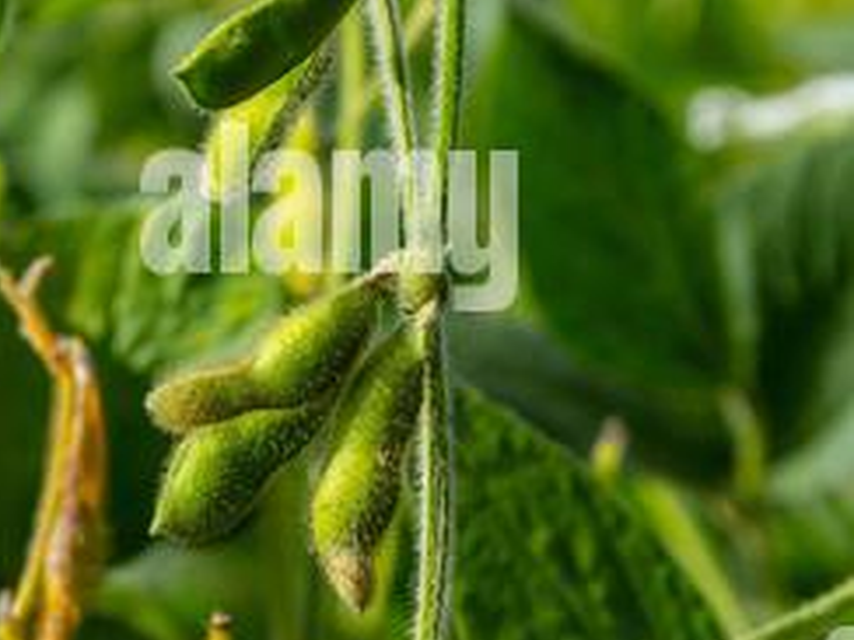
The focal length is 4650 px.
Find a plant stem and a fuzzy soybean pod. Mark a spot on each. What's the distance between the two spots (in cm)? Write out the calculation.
Plant stem: at (446, 138), depth ≈ 61.2 cm
Fuzzy soybean pod: at (369, 466), depth ≈ 62.0 cm
Offset in the image plane ≈ 4.5 cm
Depth offset = 62.0 - 61.2 = 0.8 cm
Distance = √(offset in the image plane² + depth offset²) = √(4.5² + 0.8²) = 4.6 cm
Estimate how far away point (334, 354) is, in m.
0.627
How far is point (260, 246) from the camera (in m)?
0.863
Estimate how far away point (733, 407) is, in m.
1.101
